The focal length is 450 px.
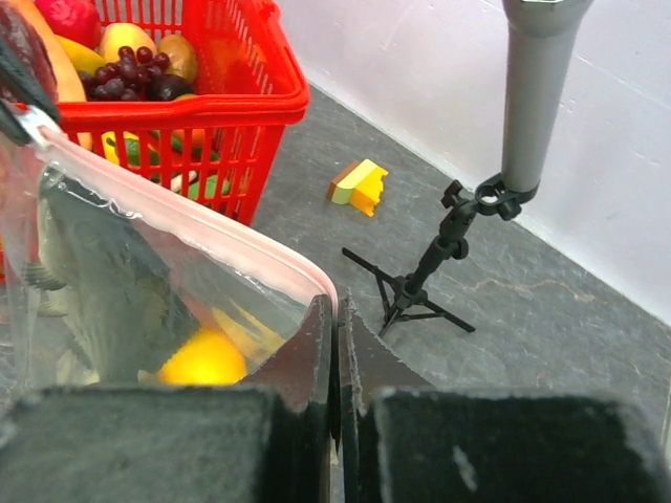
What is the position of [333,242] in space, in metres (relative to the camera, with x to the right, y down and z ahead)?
(-0.002, -0.012, 0.586)

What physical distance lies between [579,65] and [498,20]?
0.388 feet

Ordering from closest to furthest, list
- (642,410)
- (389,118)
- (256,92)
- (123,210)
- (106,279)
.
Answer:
1. (123,210)
2. (106,279)
3. (256,92)
4. (642,410)
5. (389,118)

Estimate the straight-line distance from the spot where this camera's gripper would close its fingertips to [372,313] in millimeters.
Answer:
393

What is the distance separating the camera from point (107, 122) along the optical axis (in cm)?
29.6

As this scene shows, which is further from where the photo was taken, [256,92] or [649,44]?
[649,44]

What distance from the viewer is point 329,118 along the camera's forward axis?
2.424 feet

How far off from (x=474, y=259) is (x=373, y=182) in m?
0.18

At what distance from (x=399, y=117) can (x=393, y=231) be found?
23.3 cm

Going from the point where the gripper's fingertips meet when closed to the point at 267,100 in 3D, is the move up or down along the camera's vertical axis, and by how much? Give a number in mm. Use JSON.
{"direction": "up", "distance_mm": 131}

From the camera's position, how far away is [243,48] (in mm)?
466

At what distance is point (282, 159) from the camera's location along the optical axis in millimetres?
656

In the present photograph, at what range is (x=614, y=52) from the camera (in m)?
0.53

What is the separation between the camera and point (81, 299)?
0.750 feet

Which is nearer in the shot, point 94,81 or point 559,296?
point 94,81

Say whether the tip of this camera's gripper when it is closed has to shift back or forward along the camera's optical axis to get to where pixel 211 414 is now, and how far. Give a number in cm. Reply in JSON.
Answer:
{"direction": "back", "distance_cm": 11.7}

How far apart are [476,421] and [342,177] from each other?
0.59 metres

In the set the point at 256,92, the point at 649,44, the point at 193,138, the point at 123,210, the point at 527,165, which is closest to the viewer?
the point at 123,210

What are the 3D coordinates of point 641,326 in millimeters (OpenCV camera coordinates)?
(431, 106, 628)

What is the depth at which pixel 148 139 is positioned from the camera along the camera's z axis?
14.08 inches

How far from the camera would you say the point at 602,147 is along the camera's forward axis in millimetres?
592

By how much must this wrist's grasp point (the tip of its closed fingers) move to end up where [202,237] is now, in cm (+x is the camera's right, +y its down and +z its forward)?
(-4.7, -2.2, 0.9)

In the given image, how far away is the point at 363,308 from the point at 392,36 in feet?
1.39

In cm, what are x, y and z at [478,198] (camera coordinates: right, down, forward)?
(11.8, -4.4, 37.3)

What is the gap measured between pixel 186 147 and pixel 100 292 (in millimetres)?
170

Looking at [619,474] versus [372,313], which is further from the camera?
[372,313]

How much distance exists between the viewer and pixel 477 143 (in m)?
0.69
